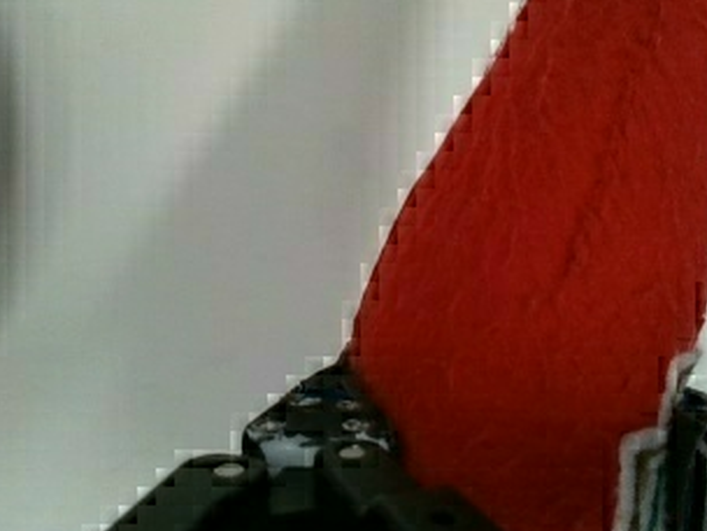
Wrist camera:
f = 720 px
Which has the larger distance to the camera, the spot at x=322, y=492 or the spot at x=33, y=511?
The spot at x=33, y=511
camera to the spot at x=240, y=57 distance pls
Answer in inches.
8.0 in
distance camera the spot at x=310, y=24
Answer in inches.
8.1 in
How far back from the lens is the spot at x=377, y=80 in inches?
8.2 in
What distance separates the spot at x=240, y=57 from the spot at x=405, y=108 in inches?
1.9 in
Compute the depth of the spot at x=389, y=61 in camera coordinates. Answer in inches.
8.2 in
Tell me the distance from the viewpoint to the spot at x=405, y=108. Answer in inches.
8.3 in
